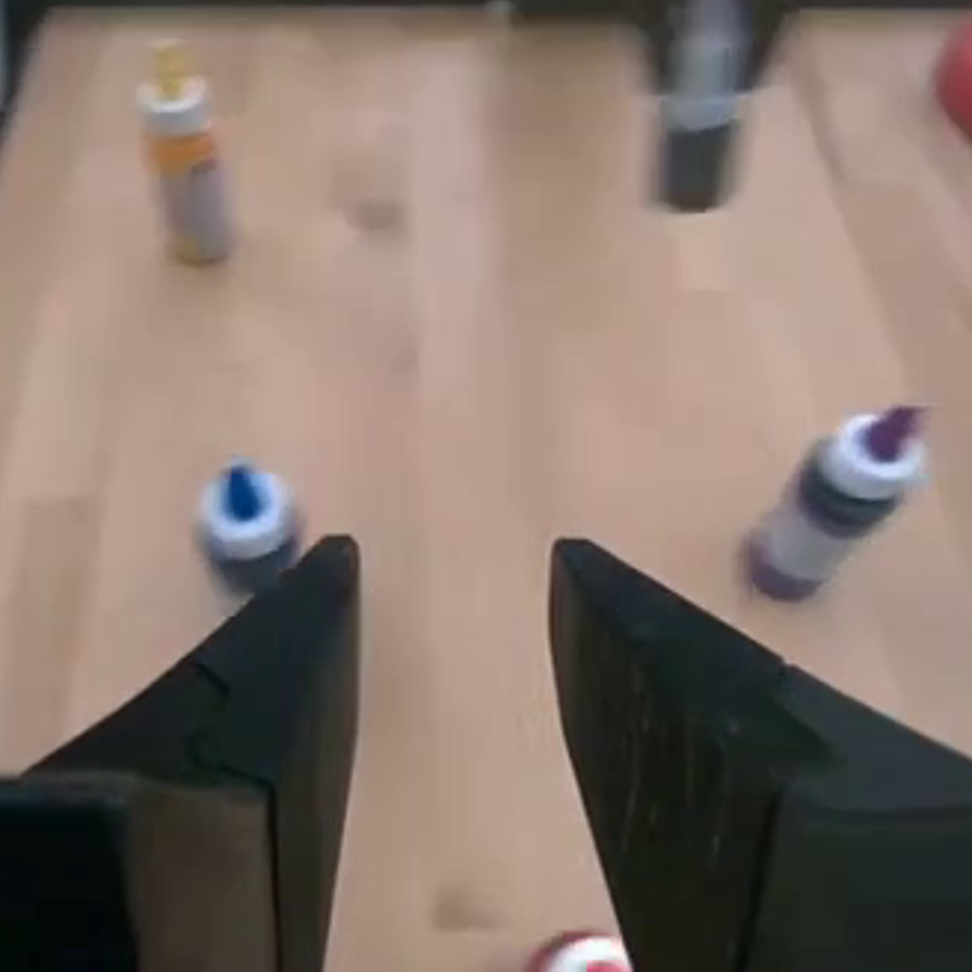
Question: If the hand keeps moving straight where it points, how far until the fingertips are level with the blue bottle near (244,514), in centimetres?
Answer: 19.1 centimetres.

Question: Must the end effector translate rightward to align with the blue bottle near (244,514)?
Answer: No

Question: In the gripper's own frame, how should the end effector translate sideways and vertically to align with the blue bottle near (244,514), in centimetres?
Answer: Left 5.1 centimetres, down 7.9 centimetres.

